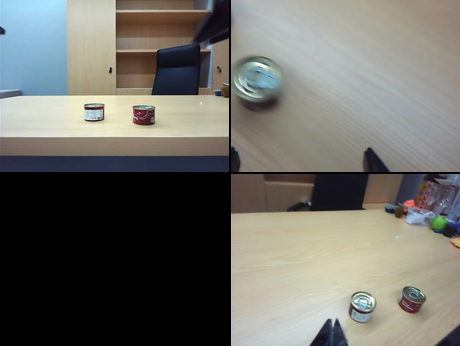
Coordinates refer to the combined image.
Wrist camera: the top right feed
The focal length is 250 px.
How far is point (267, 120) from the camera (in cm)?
28.4
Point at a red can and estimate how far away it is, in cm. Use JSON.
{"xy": [257, 82], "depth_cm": 26.4}
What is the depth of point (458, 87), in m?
0.336
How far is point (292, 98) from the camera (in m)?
0.301
